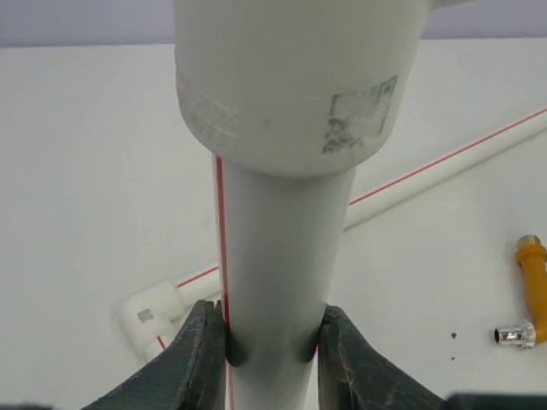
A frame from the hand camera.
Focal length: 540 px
Operator: I need to know which is nearer the camera, the surface at (x=365, y=78) or the surface at (x=391, y=228).
Robot: surface at (x=365, y=78)
Operator: What is the depth value of the surface at (x=61, y=14), in cm? No need to be exact.
Robot: 66
Operator: Depth reading at the surface at (x=443, y=169), in cm? No need to be exact.
Robot: 55
Operator: Work out how far the surface at (x=300, y=259) is from the camera's viewpoint. [cm] No need to be exact.
Robot: 10
Operator: Depth to the surface at (x=524, y=226), please. [cm] No need to be exact.
Robot: 52
Operator: How far from the camera would you say the surface at (x=37, y=47) is, in cm? No need to be exact.
Robot: 68
